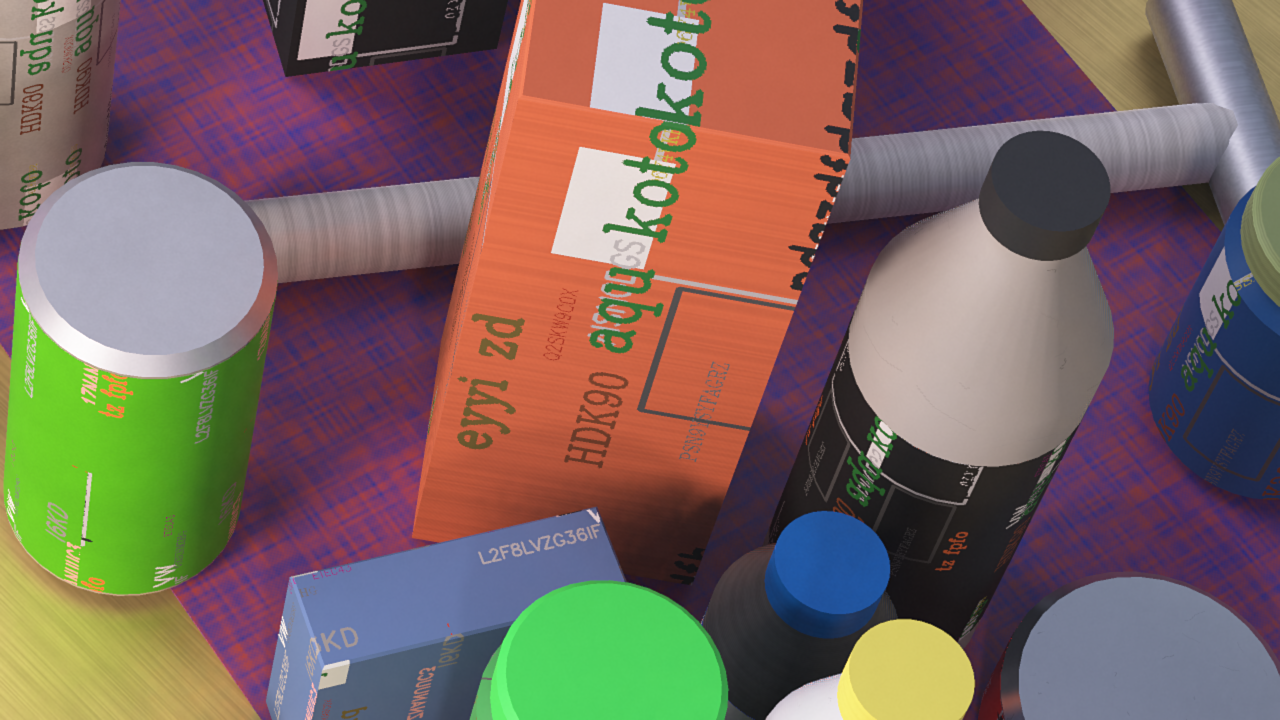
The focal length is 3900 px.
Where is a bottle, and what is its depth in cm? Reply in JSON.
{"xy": [964, 381], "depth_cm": 98.0}
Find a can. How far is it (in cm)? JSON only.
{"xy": [135, 375], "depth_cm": 97.8}
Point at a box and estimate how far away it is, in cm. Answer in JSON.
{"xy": [635, 264], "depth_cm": 97.9}
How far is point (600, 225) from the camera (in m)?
0.966
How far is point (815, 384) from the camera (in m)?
1.154
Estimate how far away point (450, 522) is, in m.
1.093
